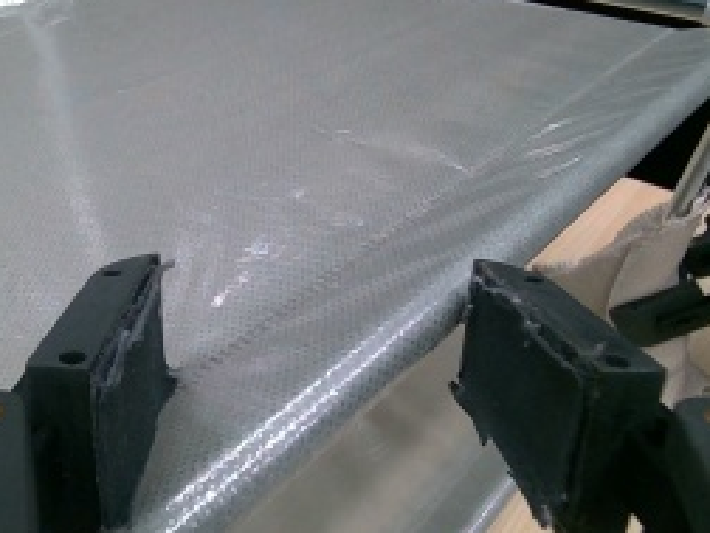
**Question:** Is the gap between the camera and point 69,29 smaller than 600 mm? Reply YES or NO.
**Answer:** YES

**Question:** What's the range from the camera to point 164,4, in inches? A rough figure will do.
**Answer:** 13 in

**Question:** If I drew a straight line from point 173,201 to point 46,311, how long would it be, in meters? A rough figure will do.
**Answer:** 0.06 m

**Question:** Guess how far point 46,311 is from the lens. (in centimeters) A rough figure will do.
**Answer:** 15 cm

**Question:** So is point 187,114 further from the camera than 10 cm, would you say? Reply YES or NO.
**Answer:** YES

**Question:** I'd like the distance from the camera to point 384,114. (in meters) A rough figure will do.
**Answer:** 0.24 m

